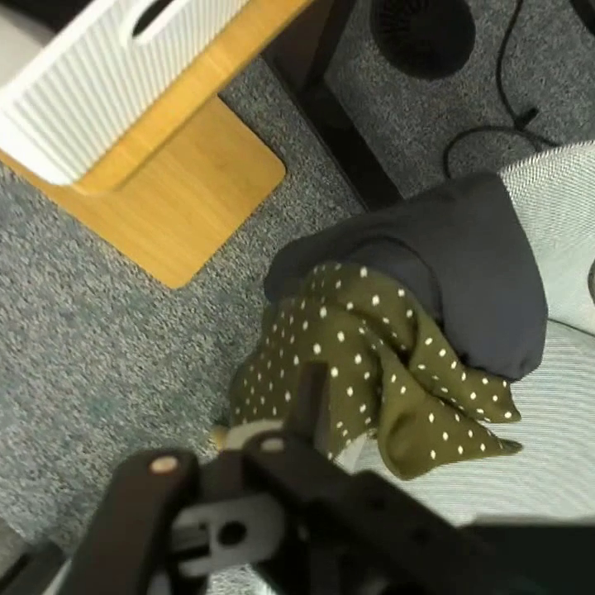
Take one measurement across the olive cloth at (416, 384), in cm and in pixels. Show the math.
Physical size ≈ 16.7 cm
Edges: (262, 332), (517, 419)
Apparent size = √((517 − 262)² + (419 − 332)²) = 269 px
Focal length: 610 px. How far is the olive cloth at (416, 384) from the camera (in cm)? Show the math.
Depth = focal length × physical size ÷ apparent size = 610 × 16.7 ÷ 269 = 37.9 cm
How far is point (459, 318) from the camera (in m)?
0.334
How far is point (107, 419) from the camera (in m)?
1.030
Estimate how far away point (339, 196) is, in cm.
115.4
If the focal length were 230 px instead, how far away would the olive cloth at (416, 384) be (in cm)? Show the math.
Depth = focal length × physical size ÷ apparent size = 230 × 16.7 ÷ 269 = 14.3 cm
